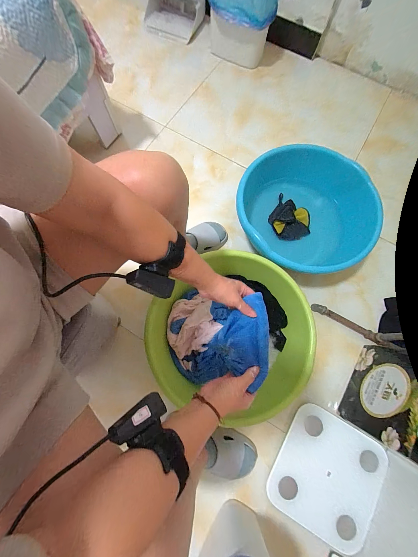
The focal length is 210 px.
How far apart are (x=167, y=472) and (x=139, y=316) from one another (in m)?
0.725

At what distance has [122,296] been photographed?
94.4cm

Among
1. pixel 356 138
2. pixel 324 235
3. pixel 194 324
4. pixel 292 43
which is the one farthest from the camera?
pixel 292 43

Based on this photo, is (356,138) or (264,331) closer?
(264,331)

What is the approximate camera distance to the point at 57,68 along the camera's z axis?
0.566 metres

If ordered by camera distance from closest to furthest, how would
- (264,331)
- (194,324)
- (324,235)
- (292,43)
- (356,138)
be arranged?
(264,331) < (194,324) < (324,235) < (356,138) < (292,43)

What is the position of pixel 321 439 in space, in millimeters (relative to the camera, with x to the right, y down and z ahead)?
(339, 486, 640)

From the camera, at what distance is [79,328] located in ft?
1.575

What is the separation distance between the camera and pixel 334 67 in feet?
3.423

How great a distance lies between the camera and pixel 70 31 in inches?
21.87

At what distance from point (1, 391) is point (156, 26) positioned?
1.661m

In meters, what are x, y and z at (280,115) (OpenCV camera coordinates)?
(0.324, -0.740, 0.963)

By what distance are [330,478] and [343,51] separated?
1.746m

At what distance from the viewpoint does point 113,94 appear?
0.935 metres

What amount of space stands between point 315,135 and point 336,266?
0.683 metres

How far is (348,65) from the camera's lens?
105.0 centimetres

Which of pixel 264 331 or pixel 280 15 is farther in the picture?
pixel 280 15

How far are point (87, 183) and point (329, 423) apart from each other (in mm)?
850

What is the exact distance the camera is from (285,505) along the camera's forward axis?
1.951 ft

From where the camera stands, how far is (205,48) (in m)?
1.067

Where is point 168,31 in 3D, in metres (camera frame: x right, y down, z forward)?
(-0.206, -1.268, 1.087)

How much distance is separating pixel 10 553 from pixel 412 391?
72.5 centimetres

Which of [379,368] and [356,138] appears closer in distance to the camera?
[379,368]
